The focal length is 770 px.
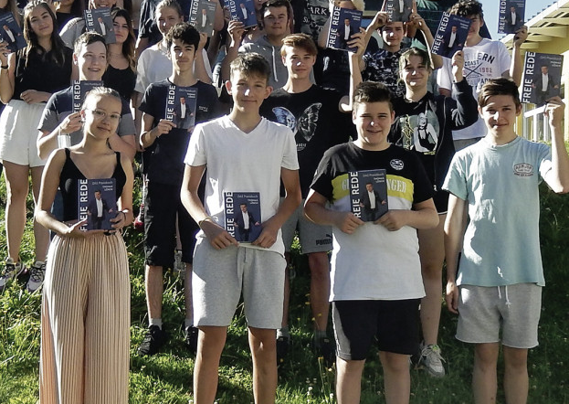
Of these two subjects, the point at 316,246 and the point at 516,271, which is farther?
the point at 316,246

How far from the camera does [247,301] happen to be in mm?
4166

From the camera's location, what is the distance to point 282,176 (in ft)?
14.3

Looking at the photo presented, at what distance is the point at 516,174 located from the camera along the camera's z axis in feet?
14.5

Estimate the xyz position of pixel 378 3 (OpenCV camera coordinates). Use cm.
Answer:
(332, -704, 2733)

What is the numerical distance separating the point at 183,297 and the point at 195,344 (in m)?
0.83

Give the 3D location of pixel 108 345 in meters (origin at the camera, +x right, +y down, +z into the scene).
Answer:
(-0.95, 0.77, 4.10)

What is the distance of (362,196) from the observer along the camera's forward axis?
402 cm

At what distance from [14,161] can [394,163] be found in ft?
10.2

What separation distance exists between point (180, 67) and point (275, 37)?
1085mm

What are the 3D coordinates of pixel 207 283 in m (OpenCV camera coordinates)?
(-0.41, 0.44, 4.12)

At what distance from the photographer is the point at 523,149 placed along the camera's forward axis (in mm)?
4488

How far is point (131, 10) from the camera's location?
25.0ft

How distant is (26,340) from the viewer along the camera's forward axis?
545 centimetres

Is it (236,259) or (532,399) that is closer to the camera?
(236,259)

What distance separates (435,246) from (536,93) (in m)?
1.23

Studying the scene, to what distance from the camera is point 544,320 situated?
6379 mm

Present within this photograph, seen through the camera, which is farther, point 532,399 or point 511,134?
point 532,399

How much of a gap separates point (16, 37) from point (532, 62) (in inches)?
150

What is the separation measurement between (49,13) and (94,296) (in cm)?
304

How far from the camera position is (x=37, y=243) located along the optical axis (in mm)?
5845
